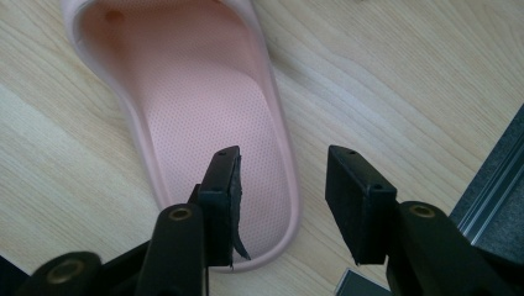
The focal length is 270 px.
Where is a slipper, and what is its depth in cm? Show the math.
Pixel: (176, 52)
Edges: (137, 146), (273, 73)
Size in the image = √((273 - 137)² + (146 - 73)²) = 154 px
Physical size ≈ 8.8 cm
Distance from the camera = focal length · physical size / size in the image = 270 · 8.8 / 154 = 15.4 cm
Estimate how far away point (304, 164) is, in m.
0.19
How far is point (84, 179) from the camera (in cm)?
17.3
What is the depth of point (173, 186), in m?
0.15
